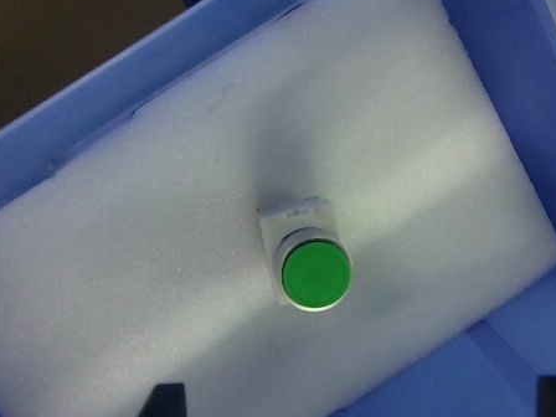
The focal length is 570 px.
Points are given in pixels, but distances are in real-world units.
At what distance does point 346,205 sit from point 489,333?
0.11 metres

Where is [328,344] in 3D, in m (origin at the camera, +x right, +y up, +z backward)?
(0.027, -0.072, -0.310)

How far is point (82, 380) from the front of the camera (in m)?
0.30

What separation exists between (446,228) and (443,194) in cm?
1.9

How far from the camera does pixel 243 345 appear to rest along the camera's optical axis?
30.4 cm

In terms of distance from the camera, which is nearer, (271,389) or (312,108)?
(312,108)

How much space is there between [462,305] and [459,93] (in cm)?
11.6

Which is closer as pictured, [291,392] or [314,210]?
[314,210]

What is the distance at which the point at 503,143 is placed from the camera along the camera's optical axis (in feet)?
0.95

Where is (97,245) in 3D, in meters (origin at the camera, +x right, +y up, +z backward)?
(-0.085, -0.017, -0.279)

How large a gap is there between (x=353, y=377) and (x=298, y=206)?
0.11m

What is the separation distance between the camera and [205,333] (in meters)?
0.30

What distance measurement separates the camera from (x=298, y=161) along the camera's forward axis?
0.28 meters

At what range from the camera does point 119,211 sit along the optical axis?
0.906ft

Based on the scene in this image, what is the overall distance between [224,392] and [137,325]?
0.06 meters

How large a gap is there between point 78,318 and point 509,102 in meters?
0.23

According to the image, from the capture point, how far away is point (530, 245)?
30.8 centimetres

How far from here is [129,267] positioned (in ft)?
0.93

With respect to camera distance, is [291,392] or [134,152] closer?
[134,152]

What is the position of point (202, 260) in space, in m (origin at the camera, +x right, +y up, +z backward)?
(-0.037, -0.025, -0.288)

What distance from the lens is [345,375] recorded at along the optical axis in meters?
0.32
